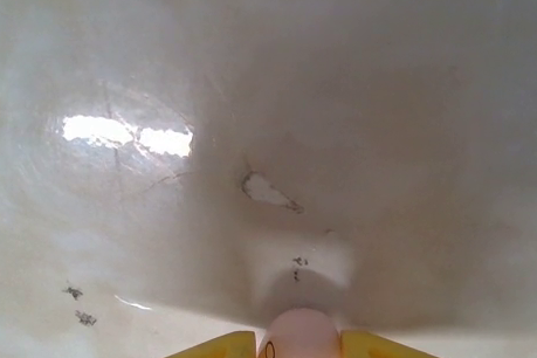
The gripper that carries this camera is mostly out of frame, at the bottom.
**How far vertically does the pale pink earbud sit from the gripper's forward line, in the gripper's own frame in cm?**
Up: 0.5 centimetres.

